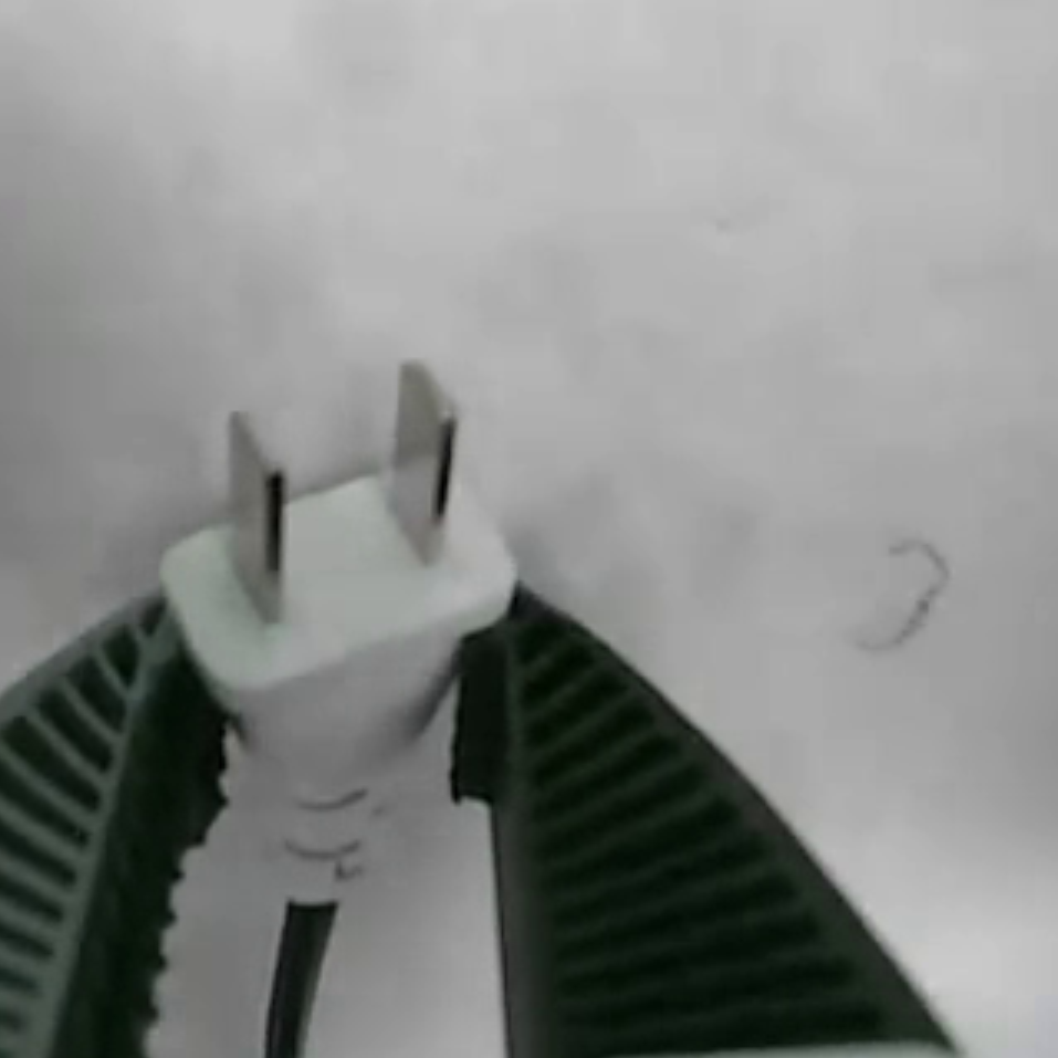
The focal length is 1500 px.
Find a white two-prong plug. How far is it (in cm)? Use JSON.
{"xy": [326, 605], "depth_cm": 11.8}
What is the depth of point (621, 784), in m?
0.102
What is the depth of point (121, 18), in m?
0.119
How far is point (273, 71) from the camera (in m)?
0.120
